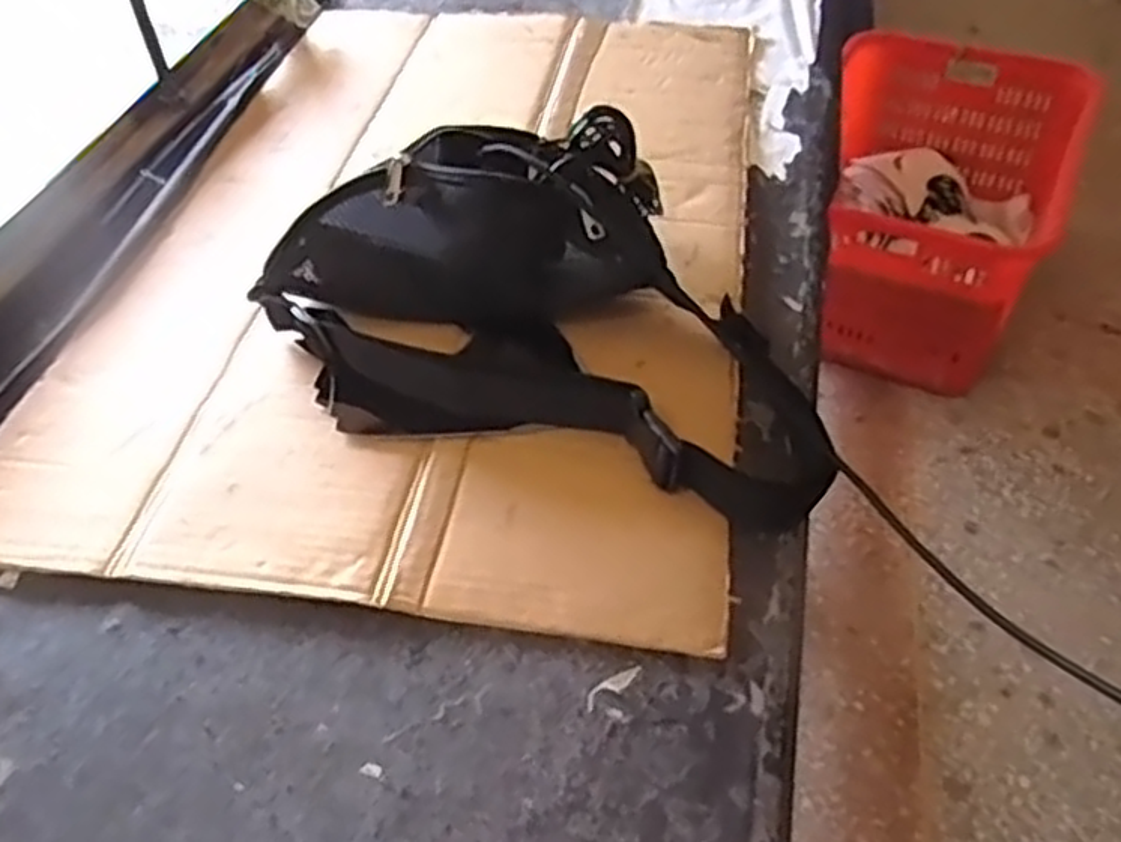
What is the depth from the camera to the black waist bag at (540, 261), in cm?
63.8
